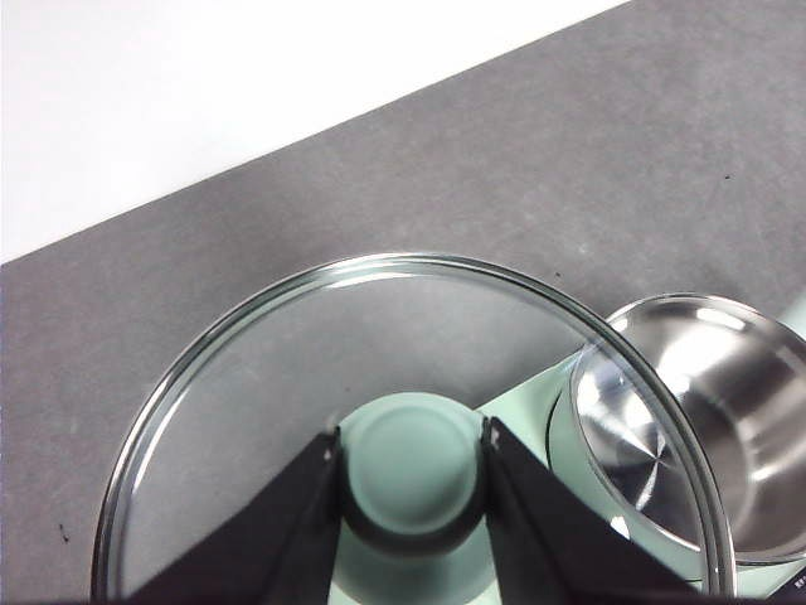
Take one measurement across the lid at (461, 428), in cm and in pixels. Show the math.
Physical span ≈ 15.4 cm
Edges: (132, 428), (689, 428)
Span in pixels = 689 - 132 = 557 px
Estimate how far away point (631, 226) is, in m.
0.563
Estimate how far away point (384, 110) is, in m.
0.654
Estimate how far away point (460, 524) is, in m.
0.103
